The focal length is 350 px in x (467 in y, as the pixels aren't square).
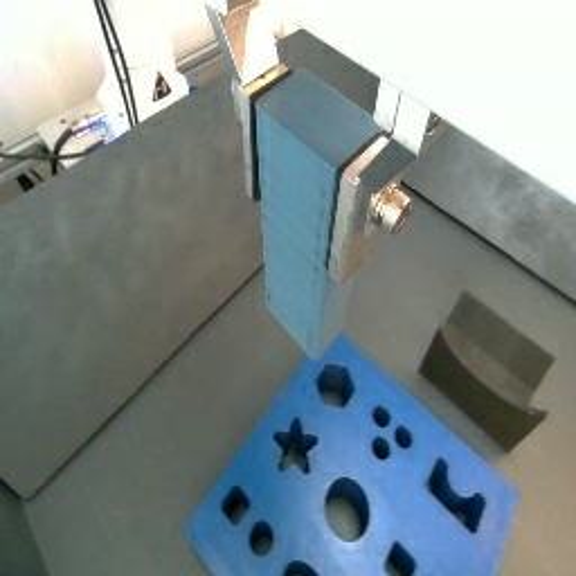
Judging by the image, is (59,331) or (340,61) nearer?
(59,331)

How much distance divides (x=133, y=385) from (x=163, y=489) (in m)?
0.102

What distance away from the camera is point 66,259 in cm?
38.8

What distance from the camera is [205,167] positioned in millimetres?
479

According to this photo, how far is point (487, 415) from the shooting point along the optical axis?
398 millimetres

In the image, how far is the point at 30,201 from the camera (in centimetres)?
37.1

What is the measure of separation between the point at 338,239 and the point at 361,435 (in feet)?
0.897

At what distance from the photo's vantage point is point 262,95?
0.429ft

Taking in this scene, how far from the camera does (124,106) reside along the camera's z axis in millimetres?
529

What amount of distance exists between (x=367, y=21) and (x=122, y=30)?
0.526 metres

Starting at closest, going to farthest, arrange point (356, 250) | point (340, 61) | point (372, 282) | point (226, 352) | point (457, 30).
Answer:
point (457, 30) < point (356, 250) < point (226, 352) < point (372, 282) < point (340, 61)

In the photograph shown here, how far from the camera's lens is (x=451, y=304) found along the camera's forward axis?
50.4 centimetres

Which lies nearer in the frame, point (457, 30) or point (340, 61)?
point (457, 30)

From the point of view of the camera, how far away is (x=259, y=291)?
1.680 feet

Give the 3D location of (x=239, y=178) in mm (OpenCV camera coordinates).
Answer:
(-60, -121, 509)

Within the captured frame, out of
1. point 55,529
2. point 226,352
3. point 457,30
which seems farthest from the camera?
point 226,352

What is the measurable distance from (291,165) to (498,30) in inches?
2.90

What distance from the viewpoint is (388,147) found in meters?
0.110

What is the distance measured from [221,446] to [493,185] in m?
0.503

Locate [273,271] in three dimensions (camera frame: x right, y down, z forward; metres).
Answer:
(-0.004, -0.007, 0.176)

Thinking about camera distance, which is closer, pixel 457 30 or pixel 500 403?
pixel 457 30

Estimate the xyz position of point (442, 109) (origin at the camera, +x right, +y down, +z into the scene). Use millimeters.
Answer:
(34, -29, 74)

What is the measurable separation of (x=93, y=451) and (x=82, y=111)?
0.554 metres
